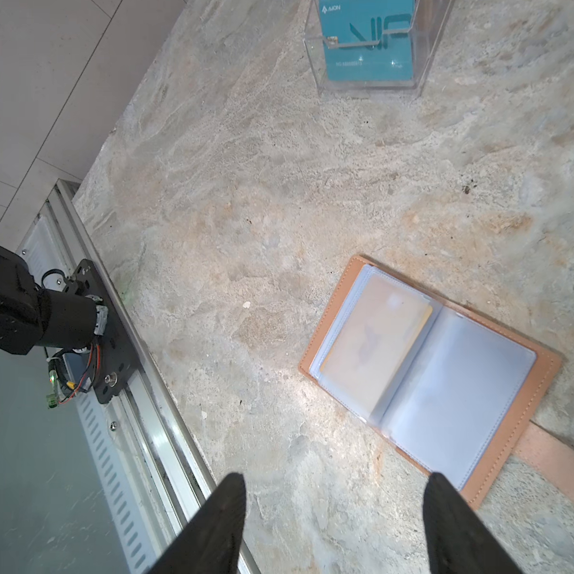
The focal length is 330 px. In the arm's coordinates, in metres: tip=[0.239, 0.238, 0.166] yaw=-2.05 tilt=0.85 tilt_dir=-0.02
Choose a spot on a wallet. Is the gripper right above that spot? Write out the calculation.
Wallet: pixel (436, 375)
Spot straight below the gripper: (422, 440)
Error right in the picture ≈ 0.013 m
Error up in the picture ≈ 0.040 m
Picture right, in the arm's axes = (cos(yaw), sin(yaw)) = (cos(-2.05), sin(-2.05)) = (-0.461, -0.887)
Picture up, in the arm's axes = (-sin(yaw), cos(yaw)) = (0.887, -0.461)
Move = error right × picture right + error up × picture up = 0.013 × (-0.461, -0.887) + 0.040 × (0.887, -0.461) = (0.029, -0.030) m
Goal = tip + move = (0.239, 0.238) + (0.029, -0.030) = (0.268, 0.208) m
Length of the move = √(0.029² + (-0.030)²) = 0.042 m
Lined up (within 0.02 m)? 0.042 ≥ 0.02, so no
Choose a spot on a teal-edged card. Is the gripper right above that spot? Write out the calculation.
Teal-edged card: pixel (358, 18)
Spot straight below the gripper: (422, 440)
Error right in the picture ≈ -0.017 m
Error up in the picture ≈ 0.309 m
Picture right, in the arm's axes = (cos(yaw), sin(yaw)) = (cos(-2.05), sin(-2.05)) = (-0.461, -0.887)
Picture up, in the arm's axes = (-sin(yaw), cos(yaw)) = (0.887, -0.461)
Move = error right × picture right + error up × picture up = -0.017 × (-0.461, -0.887) + 0.309 × (0.887, -0.461) = (0.282, -0.127) m
Goal = tip + move = (0.239, 0.238) + (0.282, -0.127) = (0.521, 0.111) m
Length of the move = √(0.282² + (-0.127)²) = 0.309 m
Lined up (within 0.02 m)? 0.309 ≥ 0.02, so no
